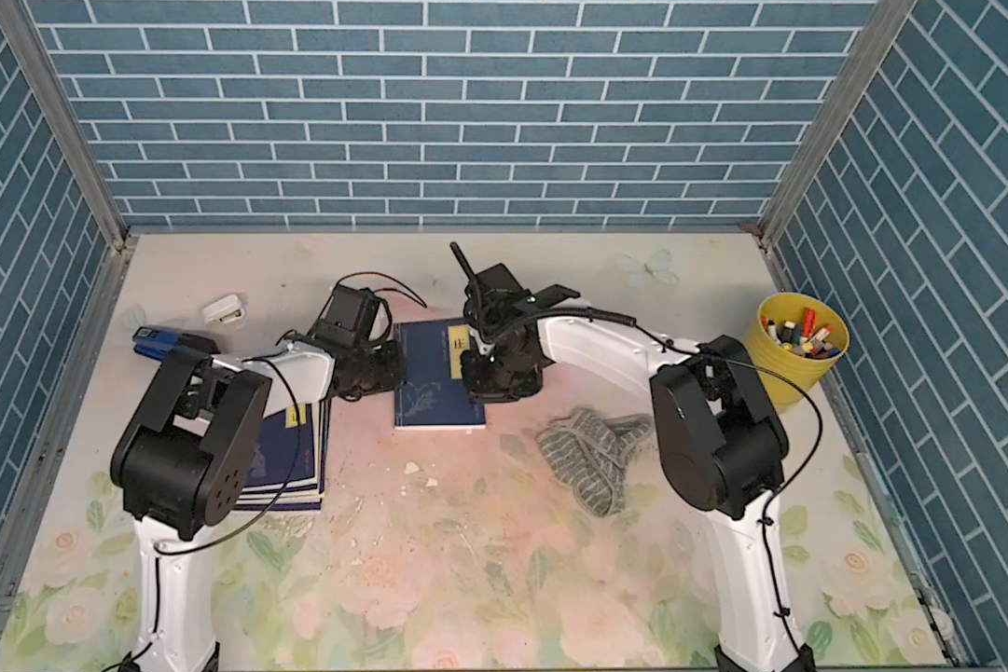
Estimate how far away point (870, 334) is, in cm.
100.4
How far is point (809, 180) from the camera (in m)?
1.161
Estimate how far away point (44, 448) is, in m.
1.015
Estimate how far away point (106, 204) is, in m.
1.198
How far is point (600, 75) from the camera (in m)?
1.030
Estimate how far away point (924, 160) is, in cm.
90.6
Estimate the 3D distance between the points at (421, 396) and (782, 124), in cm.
72.9
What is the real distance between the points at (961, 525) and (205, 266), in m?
1.147
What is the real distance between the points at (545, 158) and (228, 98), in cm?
52.2
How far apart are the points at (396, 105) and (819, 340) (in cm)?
70.0
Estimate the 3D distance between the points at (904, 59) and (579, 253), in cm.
53.5
